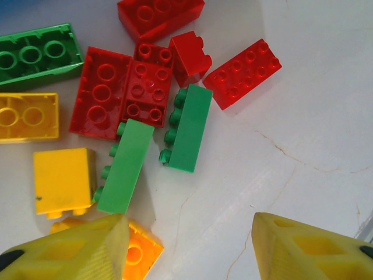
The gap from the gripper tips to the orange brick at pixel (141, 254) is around 8.6 cm.
